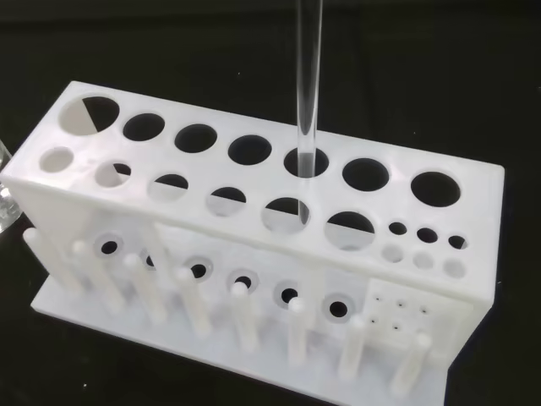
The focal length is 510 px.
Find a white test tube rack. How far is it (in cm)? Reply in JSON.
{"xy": [254, 220], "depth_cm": 22.4}
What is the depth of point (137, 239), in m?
0.322
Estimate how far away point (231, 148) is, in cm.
25.5
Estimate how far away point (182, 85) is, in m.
0.408
